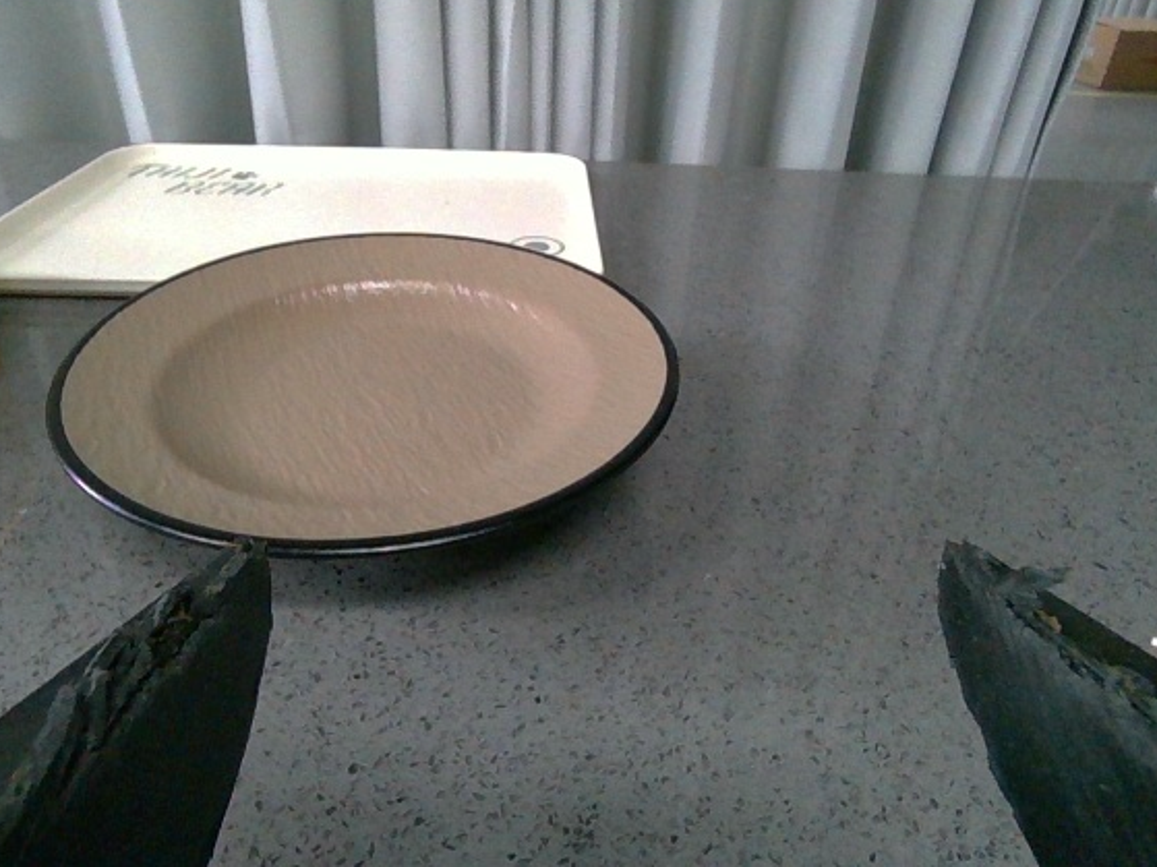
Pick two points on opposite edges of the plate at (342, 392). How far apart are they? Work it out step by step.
Real size ~ 21.1 cm
Edges: (47, 413), (677, 374)
Size in the image = sqrt((677 - 47)**2 + (413 - 374)**2) = 631 px
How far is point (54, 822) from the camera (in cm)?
6.2
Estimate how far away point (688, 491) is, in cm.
31.5
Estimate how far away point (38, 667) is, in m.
0.238
